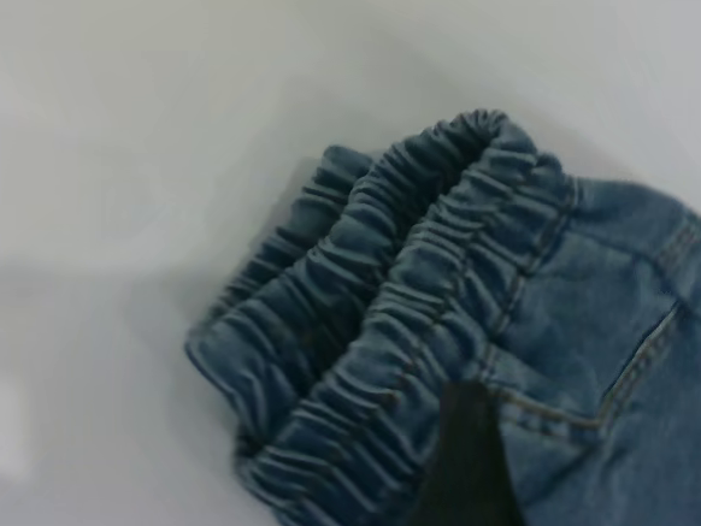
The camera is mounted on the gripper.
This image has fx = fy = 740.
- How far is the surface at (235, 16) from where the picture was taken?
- About 0.272 m.
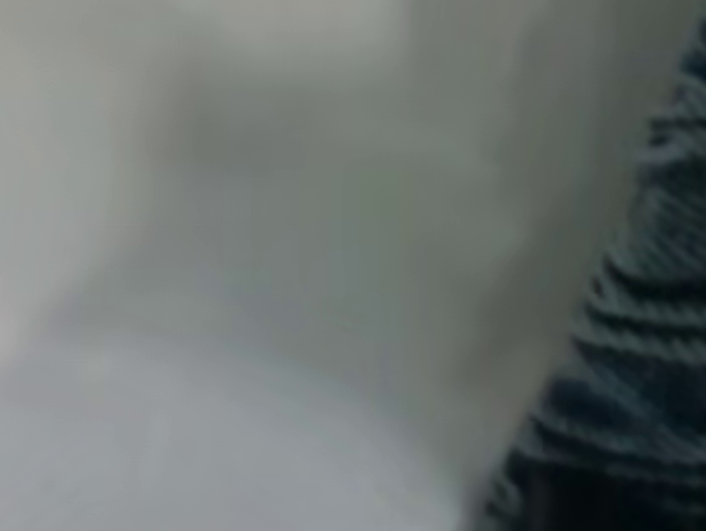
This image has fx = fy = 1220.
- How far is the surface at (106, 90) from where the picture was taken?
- About 0.105 m.
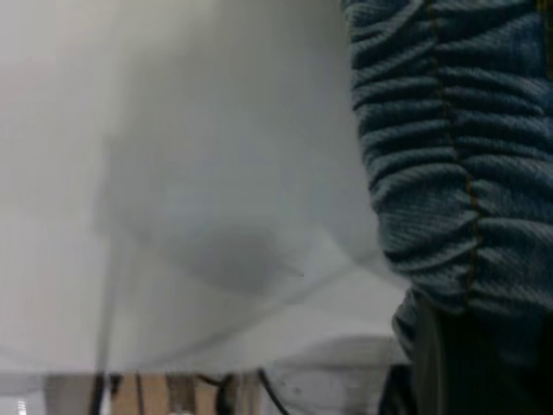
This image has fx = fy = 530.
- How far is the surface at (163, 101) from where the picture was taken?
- About 0.208 m.
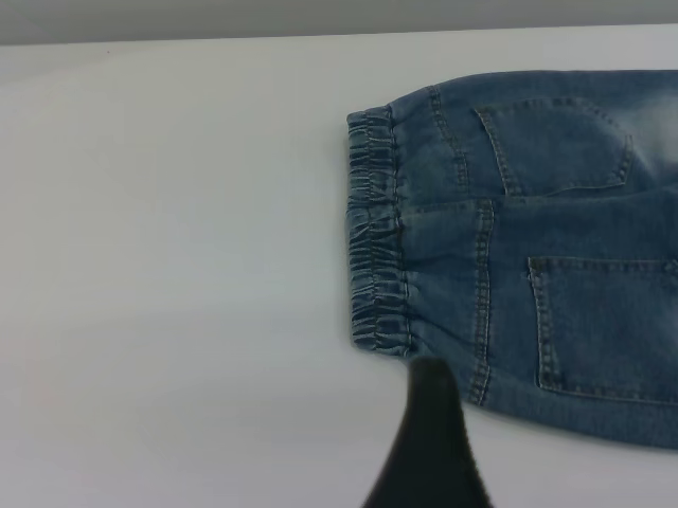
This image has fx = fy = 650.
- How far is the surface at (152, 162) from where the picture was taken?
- About 0.602 m.
